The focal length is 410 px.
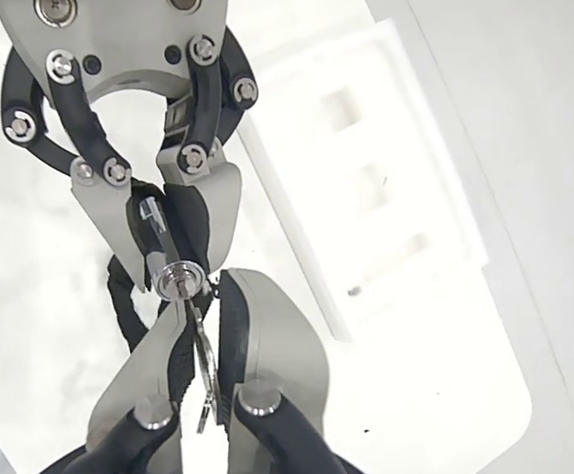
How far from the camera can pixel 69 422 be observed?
378 millimetres

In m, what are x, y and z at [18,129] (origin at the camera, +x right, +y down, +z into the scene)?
(-0.090, -0.037, 0.129)

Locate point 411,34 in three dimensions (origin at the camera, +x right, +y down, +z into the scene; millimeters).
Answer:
(354, -588, 1332)

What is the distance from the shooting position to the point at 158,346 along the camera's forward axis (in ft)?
0.334

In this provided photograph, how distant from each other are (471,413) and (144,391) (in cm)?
58.8

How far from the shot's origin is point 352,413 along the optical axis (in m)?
0.498

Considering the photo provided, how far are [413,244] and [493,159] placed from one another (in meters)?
1.050

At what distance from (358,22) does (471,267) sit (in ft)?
1.056

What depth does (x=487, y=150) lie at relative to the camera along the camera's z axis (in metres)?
1.402

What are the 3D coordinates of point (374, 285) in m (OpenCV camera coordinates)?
(0.097, 0.055, 0.487)

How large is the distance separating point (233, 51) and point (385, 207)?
37.0 centimetres

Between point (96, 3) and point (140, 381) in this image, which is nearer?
point (140, 381)

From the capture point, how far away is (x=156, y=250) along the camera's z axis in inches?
6.21

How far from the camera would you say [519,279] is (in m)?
1.412

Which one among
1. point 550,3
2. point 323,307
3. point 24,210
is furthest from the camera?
point 550,3

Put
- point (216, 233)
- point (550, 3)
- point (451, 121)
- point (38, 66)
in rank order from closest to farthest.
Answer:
point (38, 66), point (216, 233), point (451, 121), point (550, 3)

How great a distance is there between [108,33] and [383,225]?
40.5cm

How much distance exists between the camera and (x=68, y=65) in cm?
12.5

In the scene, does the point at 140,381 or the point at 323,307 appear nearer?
the point at 140,381

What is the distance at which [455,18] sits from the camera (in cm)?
139.4

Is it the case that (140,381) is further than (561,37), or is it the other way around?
(561,37)

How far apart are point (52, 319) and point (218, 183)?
13.02 inches

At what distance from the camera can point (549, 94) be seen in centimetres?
151.1
